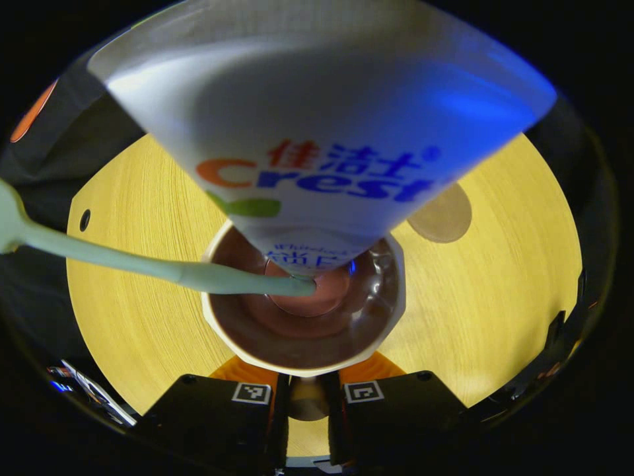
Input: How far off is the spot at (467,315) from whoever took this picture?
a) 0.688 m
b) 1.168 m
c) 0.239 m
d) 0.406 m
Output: c)
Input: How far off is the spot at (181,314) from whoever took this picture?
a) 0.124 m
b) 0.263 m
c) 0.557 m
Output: b)
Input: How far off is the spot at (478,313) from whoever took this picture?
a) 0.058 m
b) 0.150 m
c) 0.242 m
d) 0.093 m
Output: c)
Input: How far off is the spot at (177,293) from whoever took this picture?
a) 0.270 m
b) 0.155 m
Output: a)
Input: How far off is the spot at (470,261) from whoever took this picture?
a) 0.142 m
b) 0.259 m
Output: b)
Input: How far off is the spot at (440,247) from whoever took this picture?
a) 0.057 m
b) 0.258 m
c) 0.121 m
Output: b)
